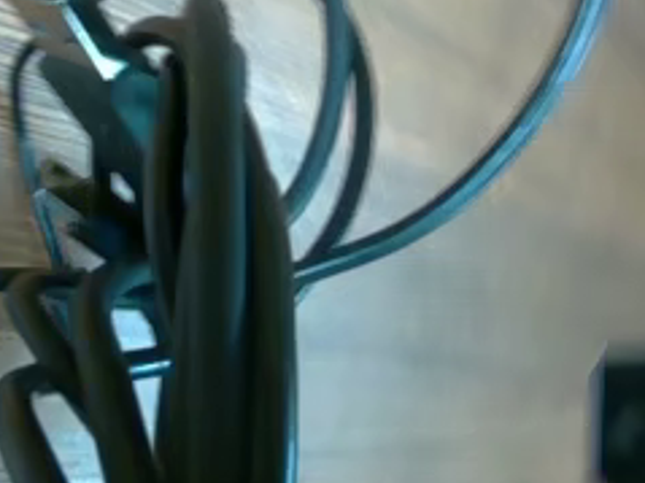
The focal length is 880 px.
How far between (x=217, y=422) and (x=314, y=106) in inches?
9.73

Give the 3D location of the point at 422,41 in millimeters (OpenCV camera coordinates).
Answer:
(39, -80, 357)

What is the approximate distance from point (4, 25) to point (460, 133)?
224 mm

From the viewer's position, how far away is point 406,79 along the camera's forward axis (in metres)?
0.355

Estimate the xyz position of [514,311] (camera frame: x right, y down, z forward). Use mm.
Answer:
(97, 36, 468)

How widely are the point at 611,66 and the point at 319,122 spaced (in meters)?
0.245

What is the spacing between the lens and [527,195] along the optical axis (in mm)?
451

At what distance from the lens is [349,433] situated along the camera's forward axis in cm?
38.1

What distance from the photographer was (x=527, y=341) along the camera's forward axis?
48.6 centimetres

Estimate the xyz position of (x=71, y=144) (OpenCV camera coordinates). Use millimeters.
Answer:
(-72, -28, 243)

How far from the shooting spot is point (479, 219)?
0.420 metres

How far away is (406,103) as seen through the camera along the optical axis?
0.358m

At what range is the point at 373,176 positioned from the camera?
1.156ft

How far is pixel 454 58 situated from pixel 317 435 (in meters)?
0.168

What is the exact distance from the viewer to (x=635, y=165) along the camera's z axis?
54.1 centimetres

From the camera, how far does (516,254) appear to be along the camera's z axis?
0.455m
